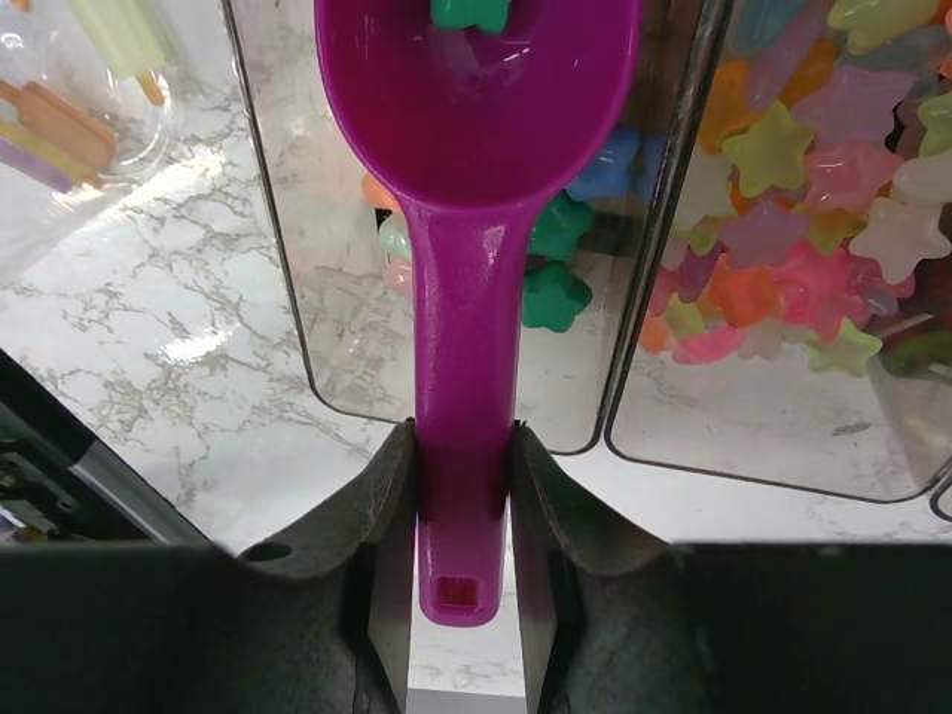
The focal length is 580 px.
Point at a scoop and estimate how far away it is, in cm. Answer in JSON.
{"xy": [473, 122], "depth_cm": 10.3}
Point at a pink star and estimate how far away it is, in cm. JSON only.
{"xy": [848, 174], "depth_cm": 13.6}
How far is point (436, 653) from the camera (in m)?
0.425
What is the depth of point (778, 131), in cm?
13.4
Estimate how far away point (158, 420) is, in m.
0.294
